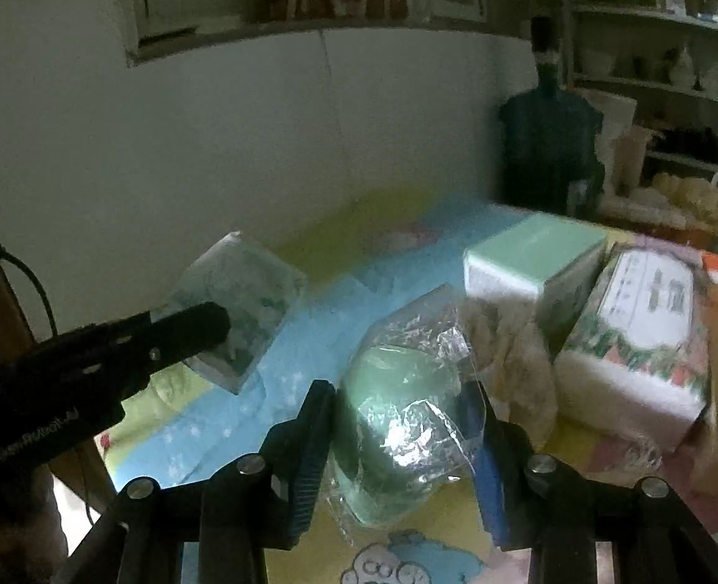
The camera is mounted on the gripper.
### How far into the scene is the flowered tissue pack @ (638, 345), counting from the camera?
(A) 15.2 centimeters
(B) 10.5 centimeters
(A) 15.2 centimeters

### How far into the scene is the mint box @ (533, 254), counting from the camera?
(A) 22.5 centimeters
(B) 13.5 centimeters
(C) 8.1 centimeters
(A) 22.5 centimeters

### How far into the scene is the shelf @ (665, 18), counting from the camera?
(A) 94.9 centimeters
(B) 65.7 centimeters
(A) 94.9 centimeters

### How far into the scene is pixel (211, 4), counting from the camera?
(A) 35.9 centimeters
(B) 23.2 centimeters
(A) 35.9 centimeters

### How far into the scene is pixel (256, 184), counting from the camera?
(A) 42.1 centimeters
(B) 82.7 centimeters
(A) 42.1 centimeters

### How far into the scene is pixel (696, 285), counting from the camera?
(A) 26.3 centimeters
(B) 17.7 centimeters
(B) 17.7 centimeters

